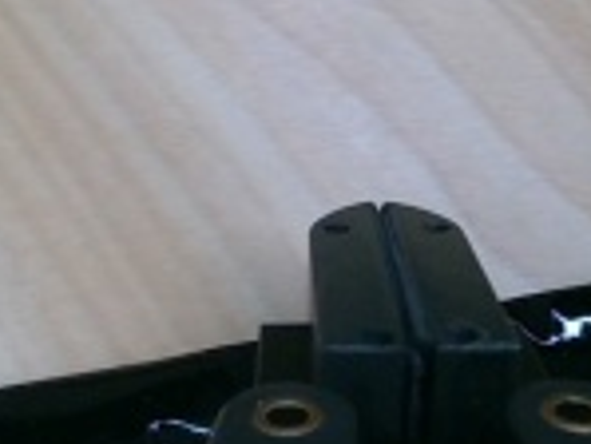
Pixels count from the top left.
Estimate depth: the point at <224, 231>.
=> 12.1 centimetres
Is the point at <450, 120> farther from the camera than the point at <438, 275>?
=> Yes
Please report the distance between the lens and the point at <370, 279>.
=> 8.4 centimetres
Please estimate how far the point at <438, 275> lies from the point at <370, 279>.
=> 0.7 centimetres
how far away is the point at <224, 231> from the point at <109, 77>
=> 3.0 centimetres
